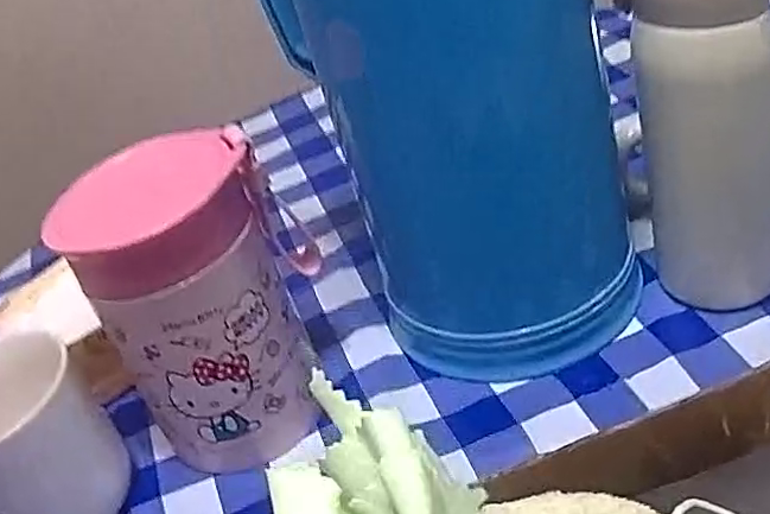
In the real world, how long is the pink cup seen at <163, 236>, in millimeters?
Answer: Roughly 158 mm.
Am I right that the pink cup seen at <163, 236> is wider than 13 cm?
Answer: no
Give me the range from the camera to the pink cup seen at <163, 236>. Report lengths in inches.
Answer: Somewhere near 12.9 in.
